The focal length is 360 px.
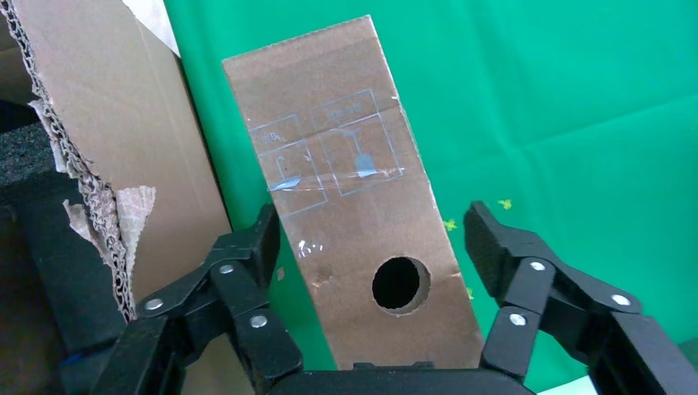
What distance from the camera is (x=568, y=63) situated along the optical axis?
0.362 meters

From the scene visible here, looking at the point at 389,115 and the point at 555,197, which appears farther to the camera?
the point at 555,197

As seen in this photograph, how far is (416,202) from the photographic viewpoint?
0.146 meters

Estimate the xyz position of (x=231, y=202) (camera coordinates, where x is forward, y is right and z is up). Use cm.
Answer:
(34.3, -11.3, -0.1)

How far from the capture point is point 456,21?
34.6 cm

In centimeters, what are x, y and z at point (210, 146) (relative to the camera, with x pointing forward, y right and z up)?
(33.5, -13.1, 5.2)

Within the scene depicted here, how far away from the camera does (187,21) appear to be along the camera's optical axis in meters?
0.321

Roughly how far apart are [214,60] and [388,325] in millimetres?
291

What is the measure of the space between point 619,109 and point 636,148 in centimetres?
4.7

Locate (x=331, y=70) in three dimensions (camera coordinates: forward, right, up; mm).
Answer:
(143, -7, 53)

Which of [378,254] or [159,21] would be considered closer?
[378,254]

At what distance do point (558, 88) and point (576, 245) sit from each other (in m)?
0.169

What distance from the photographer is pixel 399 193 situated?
14.5 centimetres

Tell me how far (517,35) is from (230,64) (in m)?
0.321

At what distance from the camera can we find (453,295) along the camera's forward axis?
14.8 cm

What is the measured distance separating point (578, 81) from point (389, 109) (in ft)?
1.059

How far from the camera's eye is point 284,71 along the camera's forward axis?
142mm

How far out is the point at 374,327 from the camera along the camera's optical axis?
0.480 ft

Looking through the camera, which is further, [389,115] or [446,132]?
[446,132]

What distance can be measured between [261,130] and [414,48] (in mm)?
255

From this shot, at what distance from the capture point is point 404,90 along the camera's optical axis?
348mm
